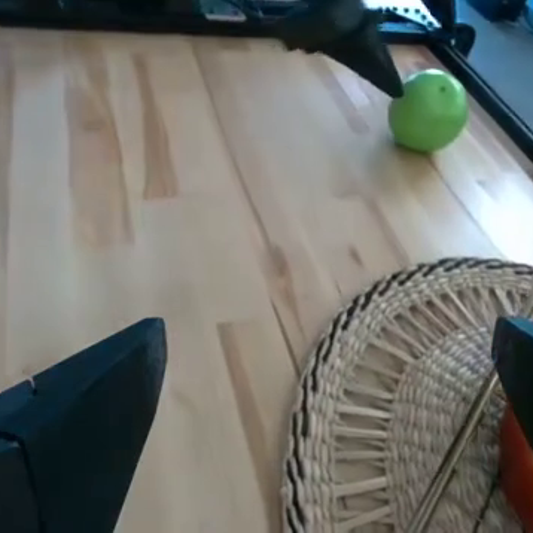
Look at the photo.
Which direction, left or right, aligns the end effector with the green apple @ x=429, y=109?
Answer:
right
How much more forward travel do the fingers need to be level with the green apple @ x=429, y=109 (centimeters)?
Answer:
40.7
